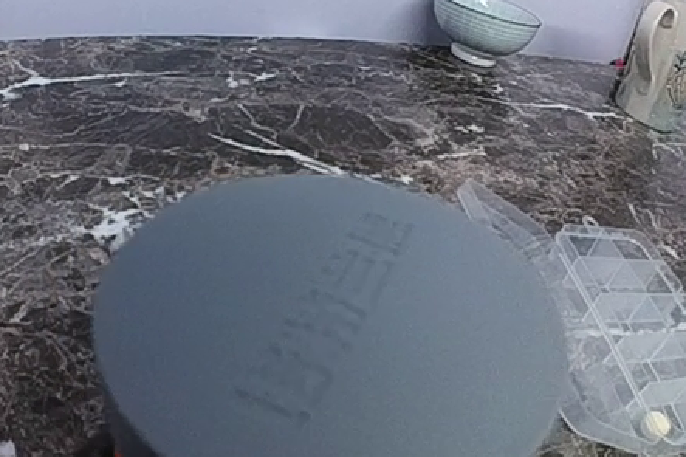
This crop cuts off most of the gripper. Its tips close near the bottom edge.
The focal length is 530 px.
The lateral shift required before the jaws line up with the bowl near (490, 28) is 19.2 centimetres to the right.
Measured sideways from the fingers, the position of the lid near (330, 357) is 0.4 centimetres to the right.
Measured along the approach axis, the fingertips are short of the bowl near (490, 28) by 39.9 centimetres.
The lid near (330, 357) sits 5.3 centimetres from the camera.
